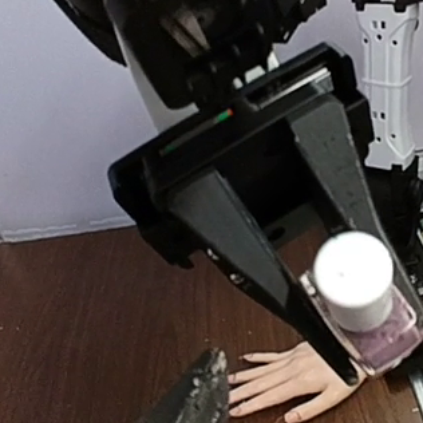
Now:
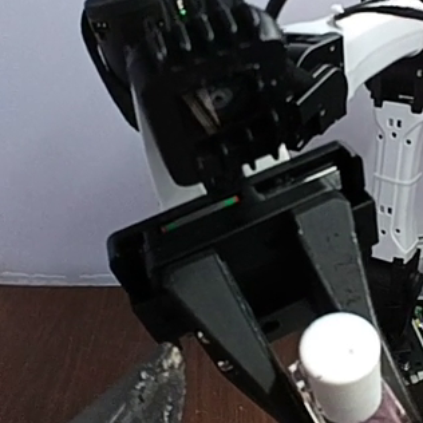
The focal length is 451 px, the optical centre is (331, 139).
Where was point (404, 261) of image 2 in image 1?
[403, 168]
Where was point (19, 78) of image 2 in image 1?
[7, 36]
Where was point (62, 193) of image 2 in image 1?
[63, 142]
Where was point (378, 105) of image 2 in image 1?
[360, 8]
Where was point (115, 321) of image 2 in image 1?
[125, 261]
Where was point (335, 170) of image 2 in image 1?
moved
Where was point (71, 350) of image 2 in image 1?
[85, 294]
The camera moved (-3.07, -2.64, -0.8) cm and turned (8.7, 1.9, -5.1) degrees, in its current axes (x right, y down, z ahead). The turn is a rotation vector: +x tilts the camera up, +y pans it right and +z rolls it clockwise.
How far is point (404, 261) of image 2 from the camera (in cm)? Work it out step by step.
In image 1: (403, 168)
Lens distortion: too large to triangulate
Depth by eye ≈ 52.3 cm
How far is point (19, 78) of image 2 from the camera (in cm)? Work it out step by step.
In image 1: (7, 36)
Lens distortion: too large to triangulate
Depth by eye ≈ 60.7 cm
